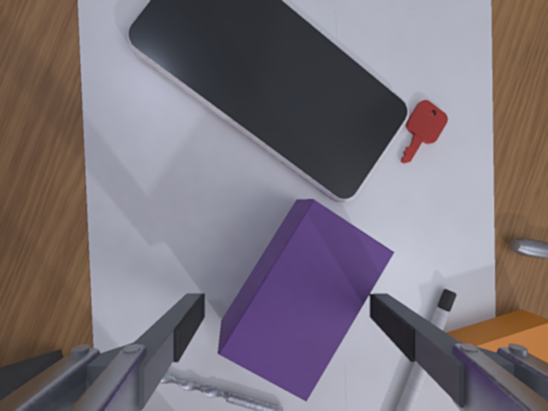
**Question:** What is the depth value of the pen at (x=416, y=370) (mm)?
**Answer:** Seen from the camera, the pen at (x=416, y=370) lies at a depth of 180 millimeters.

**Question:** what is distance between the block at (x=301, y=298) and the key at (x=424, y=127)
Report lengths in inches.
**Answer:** The distance from the block at (x=301, y=298) to the key at (x=424, y=127) is 5.3 inches.

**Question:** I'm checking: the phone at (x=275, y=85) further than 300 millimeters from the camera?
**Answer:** no

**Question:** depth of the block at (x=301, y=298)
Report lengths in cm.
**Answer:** Looking through the camera, the block at (x=301, y=298) is about 13.5 centimeters away.

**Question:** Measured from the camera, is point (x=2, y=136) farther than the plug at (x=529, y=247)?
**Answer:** no

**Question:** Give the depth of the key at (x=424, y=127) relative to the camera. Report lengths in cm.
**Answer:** The key at (x=424, y=127) lies at roughly 18.1 centimeters from the camera.

